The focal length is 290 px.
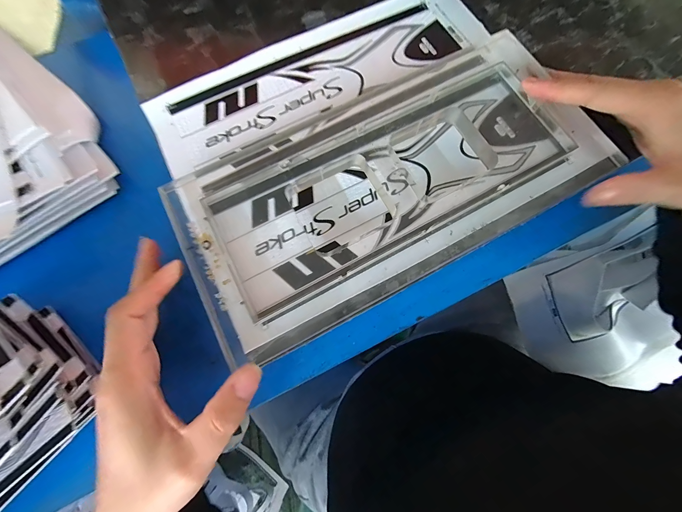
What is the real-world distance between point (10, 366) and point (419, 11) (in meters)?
0.432

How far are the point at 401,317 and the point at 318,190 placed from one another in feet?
0.404

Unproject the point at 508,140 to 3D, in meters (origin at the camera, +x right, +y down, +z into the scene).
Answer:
(0.137, -0.094, 0.237)

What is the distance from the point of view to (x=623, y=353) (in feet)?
1.290

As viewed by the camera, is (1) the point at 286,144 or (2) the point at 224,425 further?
(1) the point at 286,144

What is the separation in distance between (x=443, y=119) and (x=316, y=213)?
0.137m

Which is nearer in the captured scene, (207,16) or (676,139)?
(676,139)

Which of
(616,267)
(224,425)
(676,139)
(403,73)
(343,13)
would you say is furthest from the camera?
(616,267)

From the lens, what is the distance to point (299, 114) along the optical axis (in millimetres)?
261

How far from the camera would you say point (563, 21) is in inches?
11.36

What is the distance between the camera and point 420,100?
9.27 inches

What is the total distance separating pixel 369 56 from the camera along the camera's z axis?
276 mm

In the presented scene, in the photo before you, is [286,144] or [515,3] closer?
[286,144]

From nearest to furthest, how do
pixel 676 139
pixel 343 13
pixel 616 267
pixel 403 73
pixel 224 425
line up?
1. pixel 224 425
2. pixel 676 139
3. pixel 403 73
4. pixel 343 13
5. pixel 616 267

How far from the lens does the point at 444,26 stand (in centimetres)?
28.6

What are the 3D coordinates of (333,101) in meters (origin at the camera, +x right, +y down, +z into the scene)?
(-0.007, -0.140, 0.264)

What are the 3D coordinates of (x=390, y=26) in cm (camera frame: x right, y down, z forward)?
(5.0, -22.8, 28.9)

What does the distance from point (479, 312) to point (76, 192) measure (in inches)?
21.31

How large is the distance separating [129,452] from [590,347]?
0.527 meters

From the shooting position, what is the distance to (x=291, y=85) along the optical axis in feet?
0.882

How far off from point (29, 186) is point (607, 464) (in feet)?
2.278

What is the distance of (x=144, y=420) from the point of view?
6.18 inches

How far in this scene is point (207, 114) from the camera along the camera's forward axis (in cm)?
26.2
